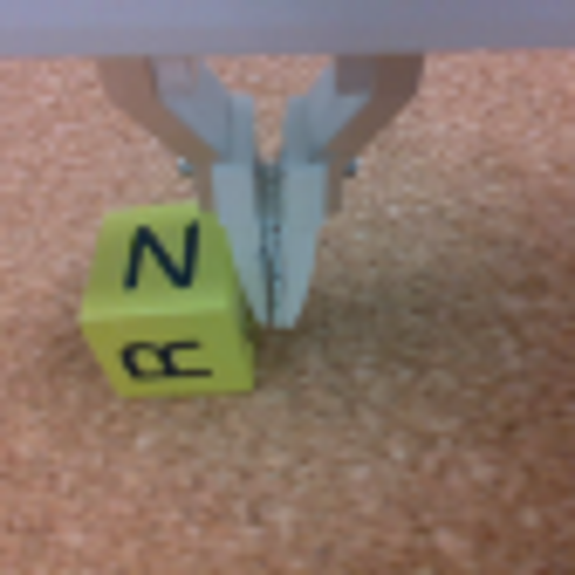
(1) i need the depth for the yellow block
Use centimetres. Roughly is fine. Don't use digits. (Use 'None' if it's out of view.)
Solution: Seventeen centimetres.
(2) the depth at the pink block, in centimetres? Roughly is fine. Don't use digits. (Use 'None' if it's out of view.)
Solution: None
